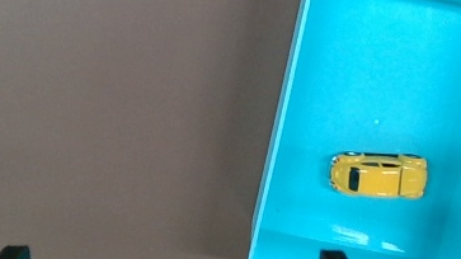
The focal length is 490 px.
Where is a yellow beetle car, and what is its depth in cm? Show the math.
Position in the image: (358, 174)
Edges: (330, 173), (425, 176)
Size in the image = √((425 - 330)² + (176 - 173)²) = 95 px
True size ≈ 10.2 cm
Distance = focal length · true size / size in the image = 490 · 10.2 / 95 = 52.6 cm
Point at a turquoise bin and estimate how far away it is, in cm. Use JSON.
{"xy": [429, 64], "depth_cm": 54.3}
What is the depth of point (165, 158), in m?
0.568
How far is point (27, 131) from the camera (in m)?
0.568
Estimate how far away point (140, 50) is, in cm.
55.3
